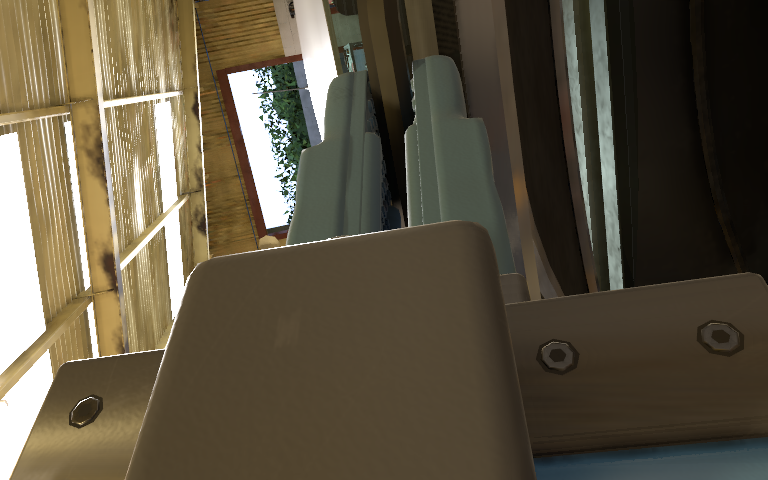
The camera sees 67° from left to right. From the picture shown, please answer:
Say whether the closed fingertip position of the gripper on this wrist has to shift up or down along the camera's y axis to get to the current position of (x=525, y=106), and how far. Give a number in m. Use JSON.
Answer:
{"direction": "up", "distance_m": 0.121}

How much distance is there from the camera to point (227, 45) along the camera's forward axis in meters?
11.429

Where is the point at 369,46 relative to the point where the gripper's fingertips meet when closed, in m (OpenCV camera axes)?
(-0.008, -0.011, -0.018)

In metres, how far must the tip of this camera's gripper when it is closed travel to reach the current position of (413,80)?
0.018

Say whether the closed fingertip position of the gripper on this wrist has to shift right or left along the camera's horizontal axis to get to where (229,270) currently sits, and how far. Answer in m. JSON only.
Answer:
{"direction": "left", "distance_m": 0.020}

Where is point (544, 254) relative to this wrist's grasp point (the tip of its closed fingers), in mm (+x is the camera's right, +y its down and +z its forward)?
(151, 48, 412)

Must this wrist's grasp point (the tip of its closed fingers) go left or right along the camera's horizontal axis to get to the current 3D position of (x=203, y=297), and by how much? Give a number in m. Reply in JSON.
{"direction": "left", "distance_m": 0.022}

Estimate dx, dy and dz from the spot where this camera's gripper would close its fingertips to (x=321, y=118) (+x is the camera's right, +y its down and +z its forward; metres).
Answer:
(-0.214, -0.373, 1.806)

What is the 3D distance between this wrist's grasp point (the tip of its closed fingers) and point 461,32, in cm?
8.3

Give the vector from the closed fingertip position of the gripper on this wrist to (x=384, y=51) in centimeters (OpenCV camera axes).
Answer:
(-0.4, -0.9, -1.9)

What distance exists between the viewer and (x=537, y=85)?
767mm

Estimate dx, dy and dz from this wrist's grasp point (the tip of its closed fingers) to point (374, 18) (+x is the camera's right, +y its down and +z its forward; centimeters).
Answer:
(-0.6, -1.6, -2.1)

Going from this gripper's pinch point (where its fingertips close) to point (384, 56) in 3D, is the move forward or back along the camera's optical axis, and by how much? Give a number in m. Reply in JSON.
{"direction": "back", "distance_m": 0.019}

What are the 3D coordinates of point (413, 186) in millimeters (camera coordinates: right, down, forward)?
(6, -10, 111)

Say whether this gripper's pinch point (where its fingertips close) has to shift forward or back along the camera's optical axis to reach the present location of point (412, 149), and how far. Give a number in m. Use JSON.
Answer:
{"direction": "back", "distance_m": 0.035}

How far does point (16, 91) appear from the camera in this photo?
435.7 cm

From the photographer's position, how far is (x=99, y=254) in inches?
208.81

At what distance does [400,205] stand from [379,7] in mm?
46
